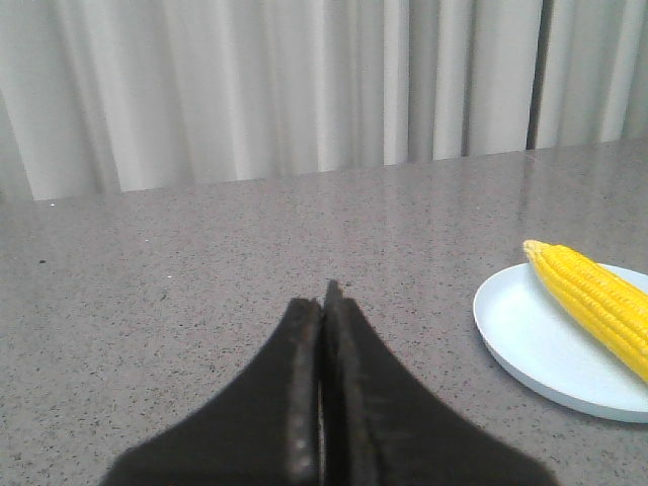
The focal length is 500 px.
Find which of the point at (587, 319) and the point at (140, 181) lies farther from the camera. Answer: The point at (140, 181).
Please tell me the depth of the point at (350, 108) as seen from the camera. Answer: 78.6cm.
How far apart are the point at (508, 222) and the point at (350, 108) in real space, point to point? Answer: 31.5cm.
